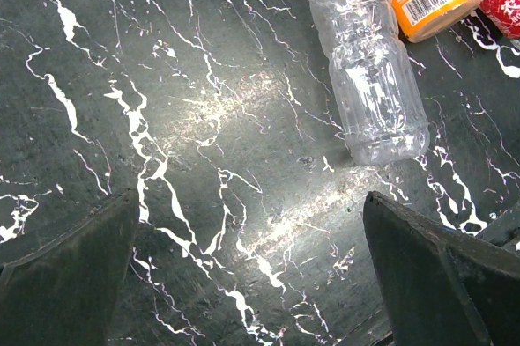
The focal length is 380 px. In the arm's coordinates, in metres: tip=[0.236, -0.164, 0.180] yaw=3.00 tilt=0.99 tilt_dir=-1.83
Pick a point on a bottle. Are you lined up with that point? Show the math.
Bottle: at (380, 109)
Where the gripper would land, going straight down: (215, 195)
Gap right in the picture ~ 0.117 m
Gap up in the picture ~ 0.063 m
Picture right, in the arm's axes = (cos(yaw), sin(yaw)) = (cos(3.00), sin(3.00)) = (-0.990, 0.141)
Picture up, in the arm's axes = (-sin(yaw), cos(yaw)) = (-0.141, -0.990)
Move = gap right * picture right + gap up * picture up = 0.117 * (-0.990, 0.141) + 0.063 * (-0.141, -0.990) = (-0.125, -0.046) m
Goal = tip + move = (0.236, -0.164) + (-0.125, -0.046) = (0.111, -0.210) m
Distance to move = sqrt((-0.125)**2 + (-0.046)**2) = 0.133 m
Lined up (within 0.02 m)? 0.133 >= 0.02, so no
